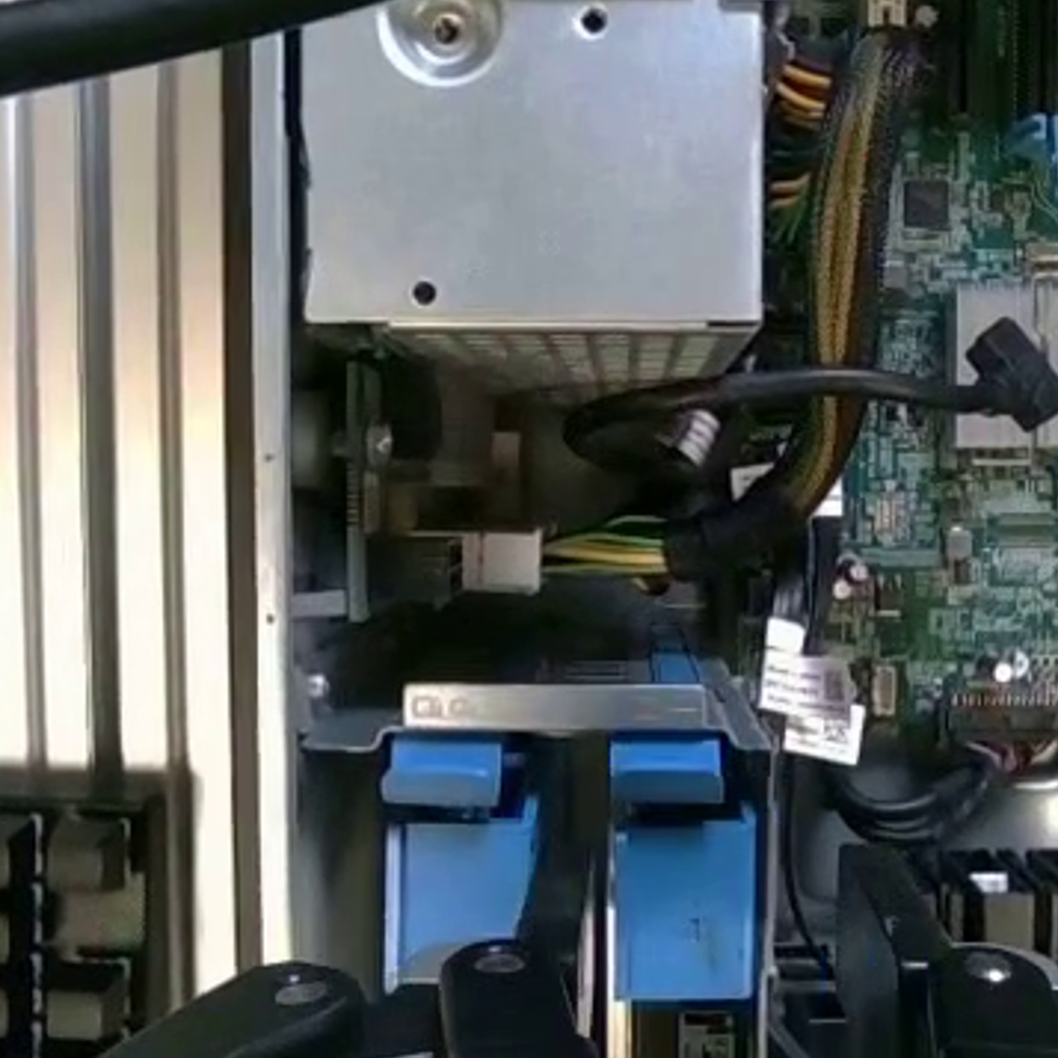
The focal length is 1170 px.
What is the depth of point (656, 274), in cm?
15.8
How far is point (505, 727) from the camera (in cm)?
17.3
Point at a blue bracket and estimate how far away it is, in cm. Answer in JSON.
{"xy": [680, 878], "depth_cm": 17.3}
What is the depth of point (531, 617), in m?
0.236
